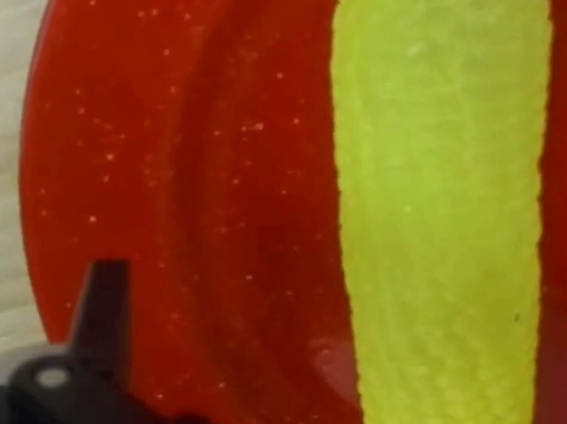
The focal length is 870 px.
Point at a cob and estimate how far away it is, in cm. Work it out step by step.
Pixel: (442, 209)
Endpoints: (338, 209), (540, 218)
Span in the image = √((540 - 338)² + (218 - 209)²) = 202 px
Physical span ≈ 4.0 cm
Depth = focal length · physical span / span in the image = 870 · 4.0 / 202 = 17.2 cm
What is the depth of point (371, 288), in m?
0.18
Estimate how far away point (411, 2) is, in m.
0.16
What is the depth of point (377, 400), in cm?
19.1
